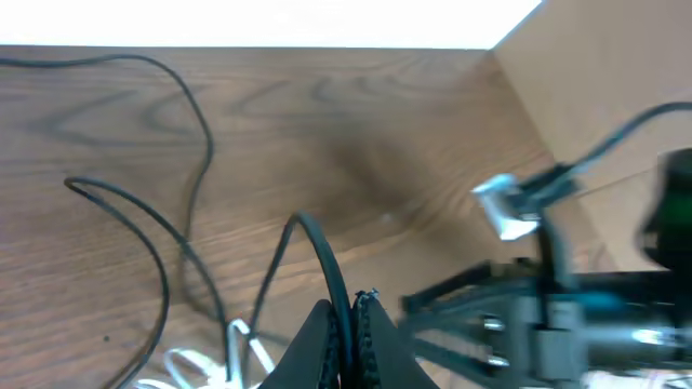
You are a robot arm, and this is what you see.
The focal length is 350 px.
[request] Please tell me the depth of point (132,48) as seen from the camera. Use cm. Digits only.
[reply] 42.8
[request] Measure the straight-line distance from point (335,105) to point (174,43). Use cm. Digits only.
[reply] 23.6
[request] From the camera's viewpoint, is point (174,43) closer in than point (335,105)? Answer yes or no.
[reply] Yes.
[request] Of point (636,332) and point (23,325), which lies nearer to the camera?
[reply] point (636,332)
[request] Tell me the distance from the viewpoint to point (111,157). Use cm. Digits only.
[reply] 36.9
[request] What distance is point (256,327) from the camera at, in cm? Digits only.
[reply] 37.1
